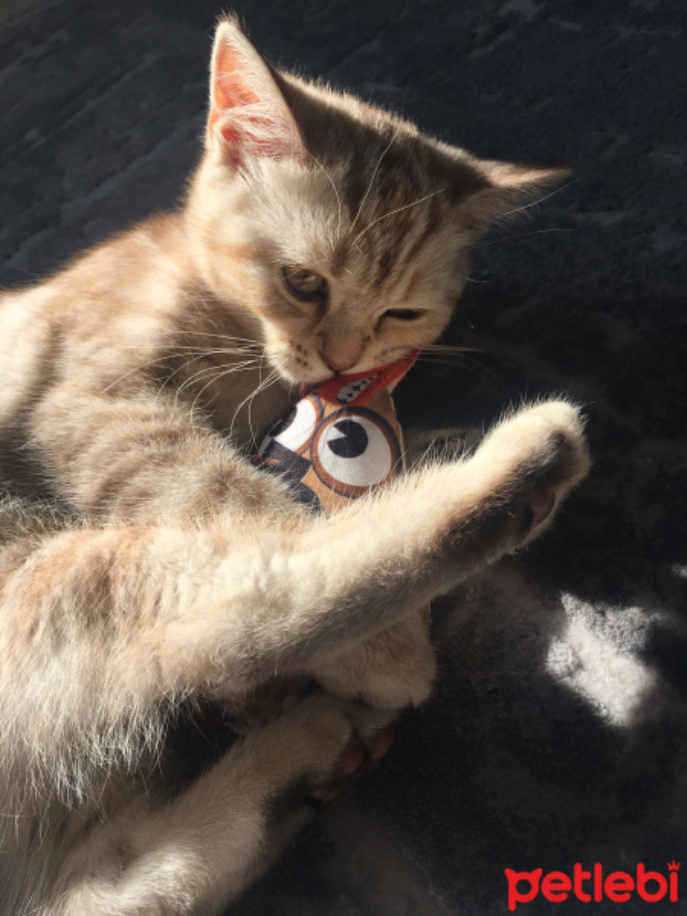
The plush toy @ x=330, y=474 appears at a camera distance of 34 cm.
